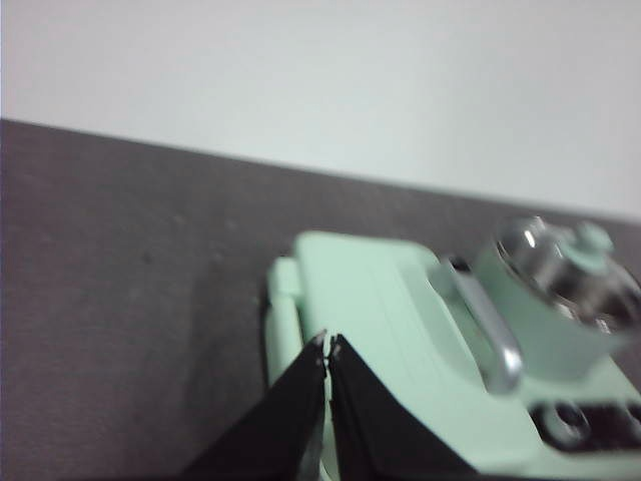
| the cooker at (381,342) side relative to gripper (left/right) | right |
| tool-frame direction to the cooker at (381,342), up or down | down |
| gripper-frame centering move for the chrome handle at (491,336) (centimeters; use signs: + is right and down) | [12.9, 12.7] |
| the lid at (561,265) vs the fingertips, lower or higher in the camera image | higher |
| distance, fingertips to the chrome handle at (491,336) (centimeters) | 27.6 |
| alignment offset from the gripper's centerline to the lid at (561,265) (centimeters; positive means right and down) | [22.4, 10.5] |
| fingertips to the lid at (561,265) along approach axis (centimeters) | 30.1 |
